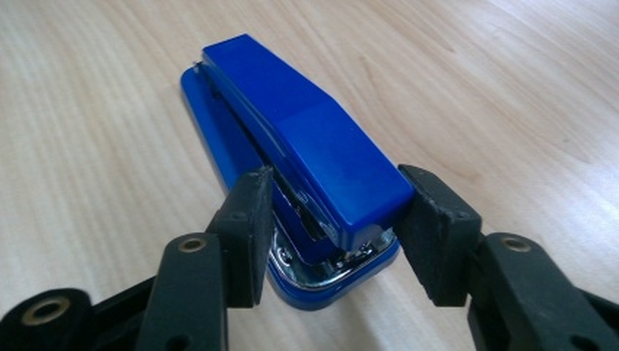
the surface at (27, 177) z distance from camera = 14.2 cm.
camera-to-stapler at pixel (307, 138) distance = 9.4 cm.
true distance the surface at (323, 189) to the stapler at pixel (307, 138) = 1.8 cm.
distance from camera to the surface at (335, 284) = 12.2 cm.
